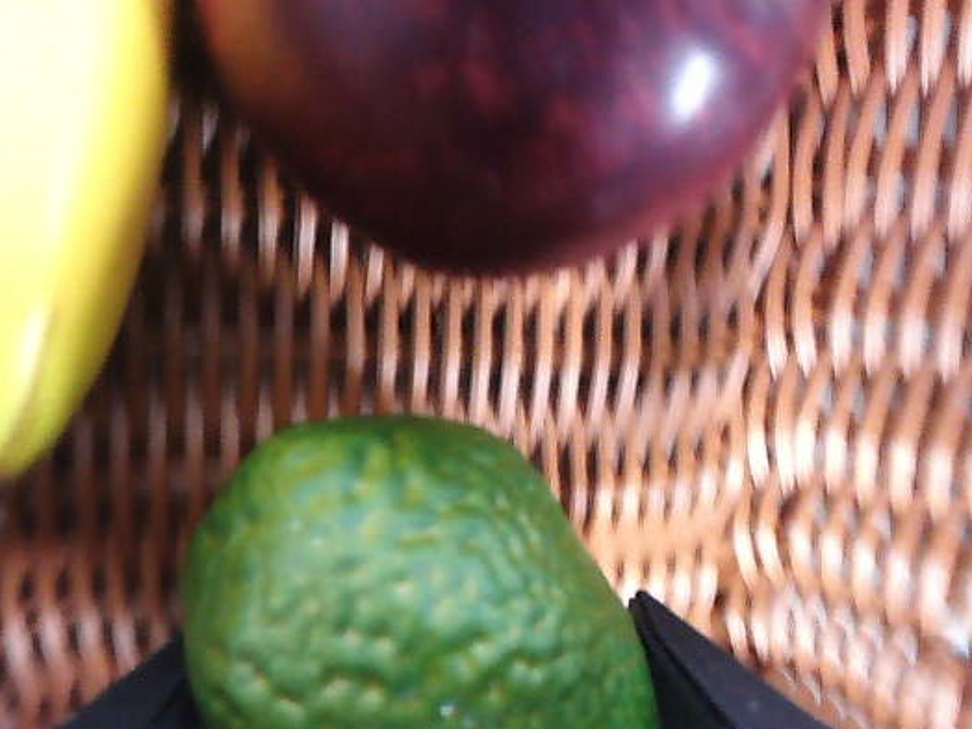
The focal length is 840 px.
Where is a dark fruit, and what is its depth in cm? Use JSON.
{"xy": [512, 101], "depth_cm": 7.5}
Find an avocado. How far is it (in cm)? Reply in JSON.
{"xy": [420, 648], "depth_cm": 7.6}
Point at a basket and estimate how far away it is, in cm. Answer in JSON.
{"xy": [800, 434], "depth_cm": 14.7}
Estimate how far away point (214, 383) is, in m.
0.132
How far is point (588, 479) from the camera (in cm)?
15.4
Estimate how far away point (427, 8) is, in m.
0.072
